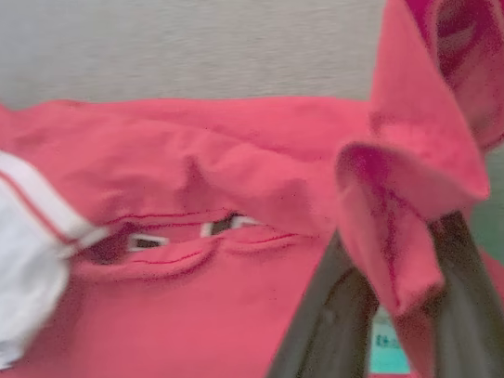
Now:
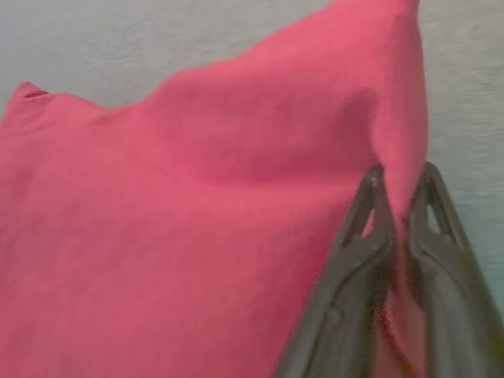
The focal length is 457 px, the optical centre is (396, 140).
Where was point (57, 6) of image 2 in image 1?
out of view
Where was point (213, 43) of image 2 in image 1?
out of view
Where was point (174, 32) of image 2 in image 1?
out of view
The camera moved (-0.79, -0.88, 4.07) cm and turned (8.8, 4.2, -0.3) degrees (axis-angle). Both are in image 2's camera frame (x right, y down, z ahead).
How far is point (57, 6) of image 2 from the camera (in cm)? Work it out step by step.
Match in image 1: out of view, so can't triangulate
Estimated depth ≈ 31.4 cm
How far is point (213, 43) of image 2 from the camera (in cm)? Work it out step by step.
Match in image 1: out of view, so can't triangulate
Estimated depth ≈ 23.9 cm
